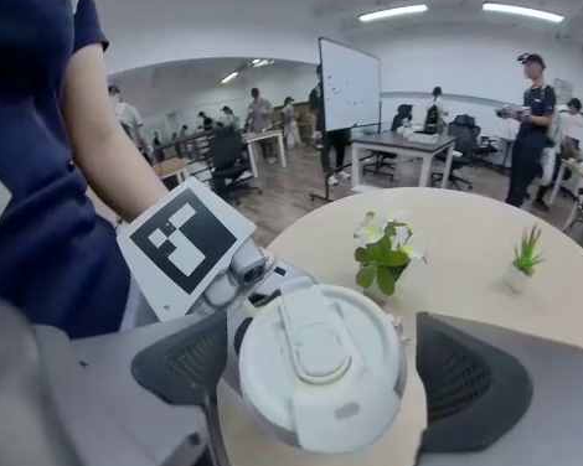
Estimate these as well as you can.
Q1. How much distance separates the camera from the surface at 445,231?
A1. roughly 386 millimeters

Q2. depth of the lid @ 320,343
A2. roughly 79 millimeters

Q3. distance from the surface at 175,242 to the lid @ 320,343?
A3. roughly 103 millimeters

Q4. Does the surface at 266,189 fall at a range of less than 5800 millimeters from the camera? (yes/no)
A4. yes

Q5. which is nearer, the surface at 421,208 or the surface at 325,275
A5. the surface at 325,275

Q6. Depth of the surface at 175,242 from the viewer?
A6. roughly 113 millimeters

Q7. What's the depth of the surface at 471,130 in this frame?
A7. roughly 1768 millimeters

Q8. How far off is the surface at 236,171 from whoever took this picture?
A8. roughly 2655 millimeters

